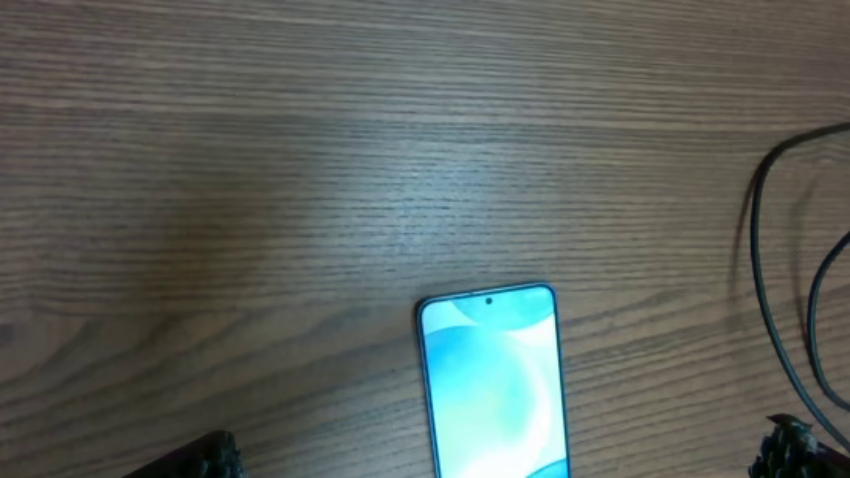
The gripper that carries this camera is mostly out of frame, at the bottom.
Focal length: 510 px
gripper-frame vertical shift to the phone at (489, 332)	0.07 m down
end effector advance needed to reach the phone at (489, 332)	0.15 m
